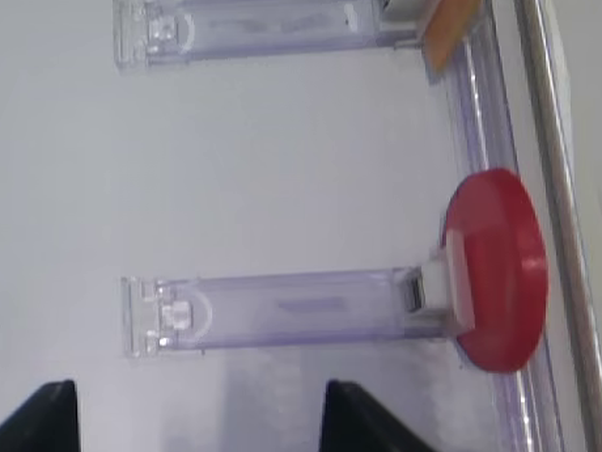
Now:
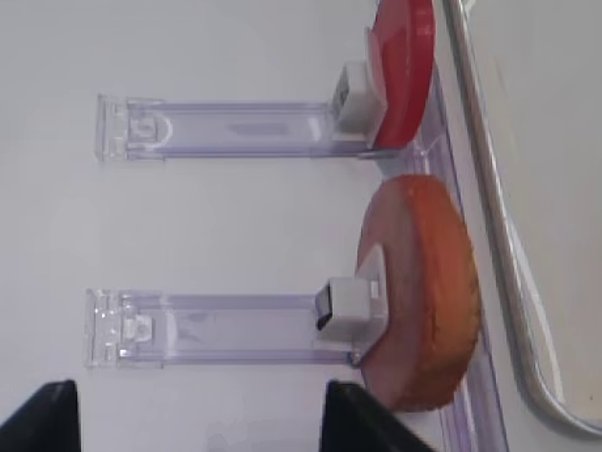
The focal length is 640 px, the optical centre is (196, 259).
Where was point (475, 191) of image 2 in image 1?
[573, 387]
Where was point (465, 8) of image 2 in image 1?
[559, 122]
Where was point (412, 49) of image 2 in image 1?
[513, 300]
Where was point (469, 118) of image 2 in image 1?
[566, 287]
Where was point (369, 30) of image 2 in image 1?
[448, 215]
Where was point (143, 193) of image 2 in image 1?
[181, 403]
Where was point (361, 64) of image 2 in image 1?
[440, 269]
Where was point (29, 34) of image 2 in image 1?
[33, 194]
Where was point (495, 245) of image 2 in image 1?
out of view
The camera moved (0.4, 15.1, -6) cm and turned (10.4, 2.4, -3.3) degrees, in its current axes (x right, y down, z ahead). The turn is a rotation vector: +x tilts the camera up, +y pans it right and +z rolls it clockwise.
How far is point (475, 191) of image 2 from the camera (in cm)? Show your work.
In image 1: (573, 387)
Lens distortion: small
Without the rotation = (573, 387) rotated by (-10.4, -2.4, 3.3) degrees = (547, 531)
Shift in y = 531 − 191 = 340 px
Pixels from centre = 531 − 259 = 272 px
Depth = (focal length × move down − pixels from centre × move ahead) ÷ shift = (640 × 15.1 − 272 × (-6)) ÷ 340 = (9664 − (-1632)) ÷ 340 = 11296 ÷ 340 = 33.2 cm
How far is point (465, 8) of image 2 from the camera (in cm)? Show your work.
In image 1: (559, 122)
Lens distortion: small
Without the rotation = (559, 122) rotated by (-10.4, -2.4, 3.3) degrees = (522, 261)
Shift in y = 261 − 8 = 253 px
Pixels from centre = 261 − 259 = 2 px
Depth = (focal length × move down − pixels from centre × move ahead) ÷ shift = (640 × 15.1 − 2 × (-6)) ÷ 253 = (9664 − (-12)) ÷ 253 = 9676 ÷ 253 = 38.2 cm
